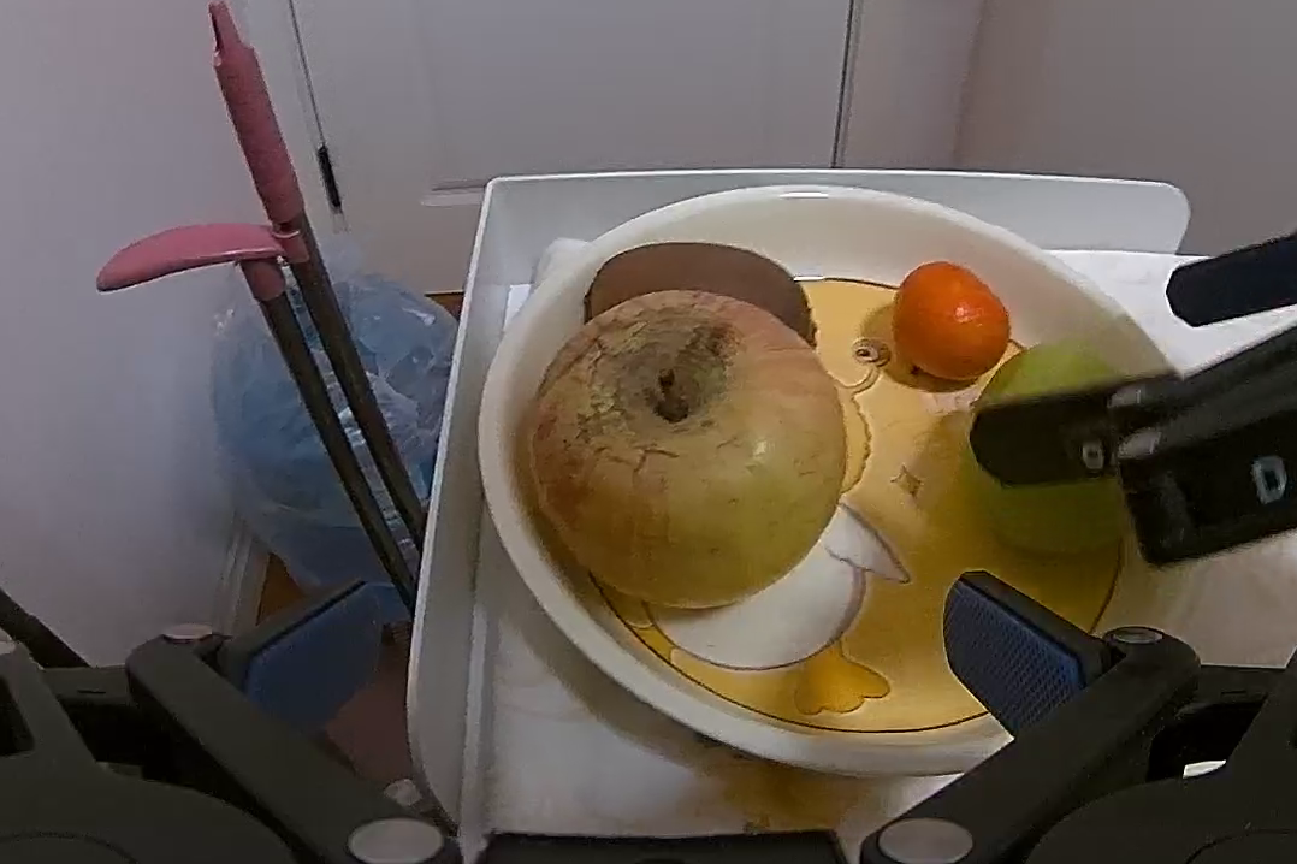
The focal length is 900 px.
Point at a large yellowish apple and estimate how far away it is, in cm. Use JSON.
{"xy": [687, 450], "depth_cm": 18.3}
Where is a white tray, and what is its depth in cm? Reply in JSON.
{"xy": [449, 570], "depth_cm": 19.7}
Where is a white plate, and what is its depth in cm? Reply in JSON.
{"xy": [831, 203], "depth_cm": 30.1}
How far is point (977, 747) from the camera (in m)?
0.168
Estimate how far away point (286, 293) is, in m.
0.451
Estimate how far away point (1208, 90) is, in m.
0.659
